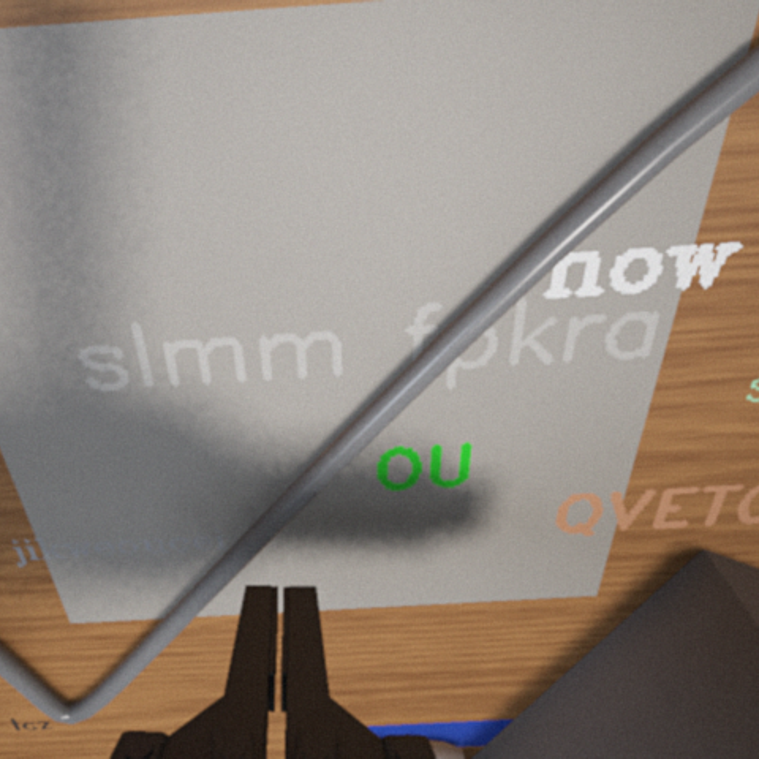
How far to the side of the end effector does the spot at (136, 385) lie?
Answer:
1.2 in to the left.
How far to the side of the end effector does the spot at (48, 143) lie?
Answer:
1.5 in to the left.
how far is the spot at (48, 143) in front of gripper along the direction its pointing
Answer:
Around 0.9 in.
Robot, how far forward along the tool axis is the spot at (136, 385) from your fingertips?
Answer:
Around 1.0 in.
